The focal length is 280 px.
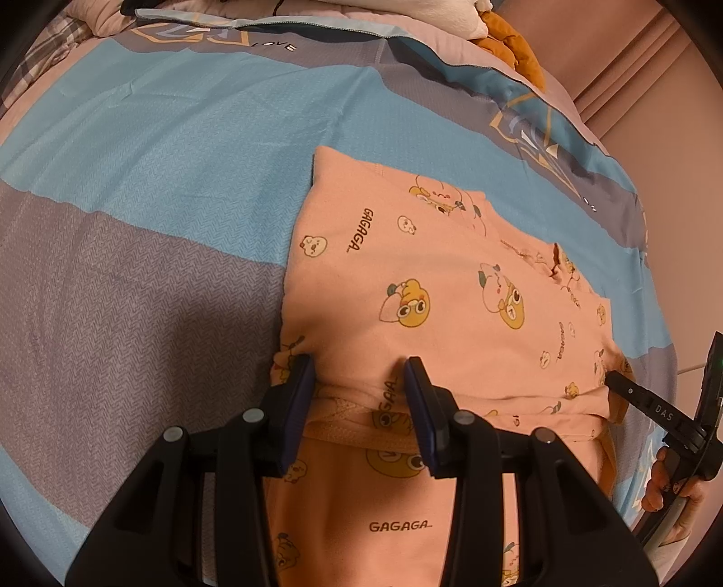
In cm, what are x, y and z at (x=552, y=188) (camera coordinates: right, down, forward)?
(27.9, -15.8, 31.6)

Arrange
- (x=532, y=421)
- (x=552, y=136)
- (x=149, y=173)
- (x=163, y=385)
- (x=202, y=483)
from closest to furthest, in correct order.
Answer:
(x=202, y=483) < (x=163, y=385) < (x=149, y=173) < (x=532, y=421) < (x=552, y=136)

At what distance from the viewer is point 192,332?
0.353 ft

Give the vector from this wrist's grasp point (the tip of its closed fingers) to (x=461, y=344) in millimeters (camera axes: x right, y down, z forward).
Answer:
(52, -9, 7)

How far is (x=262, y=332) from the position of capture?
0.120 metres

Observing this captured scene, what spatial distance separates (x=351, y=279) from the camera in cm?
12.5

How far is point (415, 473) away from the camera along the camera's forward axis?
114 mm

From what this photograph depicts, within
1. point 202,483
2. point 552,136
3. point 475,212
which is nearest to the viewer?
point 202,483

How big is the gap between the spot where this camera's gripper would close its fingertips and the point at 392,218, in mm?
84

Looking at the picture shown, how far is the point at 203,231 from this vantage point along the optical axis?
4.92 inches

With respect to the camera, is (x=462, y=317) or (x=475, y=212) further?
(x=475, y=212)

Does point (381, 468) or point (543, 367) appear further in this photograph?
point (543, 367)

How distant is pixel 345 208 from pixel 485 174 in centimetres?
18.8

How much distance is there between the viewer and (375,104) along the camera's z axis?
221 millimetres

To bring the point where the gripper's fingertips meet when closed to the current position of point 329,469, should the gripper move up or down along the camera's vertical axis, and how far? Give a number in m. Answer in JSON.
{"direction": "down", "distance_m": 0.041}

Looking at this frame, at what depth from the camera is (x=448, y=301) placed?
0.139 meters

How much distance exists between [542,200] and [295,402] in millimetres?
350

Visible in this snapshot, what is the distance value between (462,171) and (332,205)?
0.157m

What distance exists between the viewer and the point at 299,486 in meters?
0.096

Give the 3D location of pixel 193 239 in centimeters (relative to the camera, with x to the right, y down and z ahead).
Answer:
(-8.7, -2.9, 12.2)

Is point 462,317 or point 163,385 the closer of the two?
point 163,385

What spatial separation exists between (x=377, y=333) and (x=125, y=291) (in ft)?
0.410

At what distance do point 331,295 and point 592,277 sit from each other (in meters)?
0.342

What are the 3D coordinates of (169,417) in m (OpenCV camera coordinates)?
(-0.083, 0.052, 0.090)

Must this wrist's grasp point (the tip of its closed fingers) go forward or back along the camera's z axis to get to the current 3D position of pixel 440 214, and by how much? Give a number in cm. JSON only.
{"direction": "forward", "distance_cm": 5.1}

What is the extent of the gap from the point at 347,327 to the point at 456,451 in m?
0.067

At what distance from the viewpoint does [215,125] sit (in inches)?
5.89
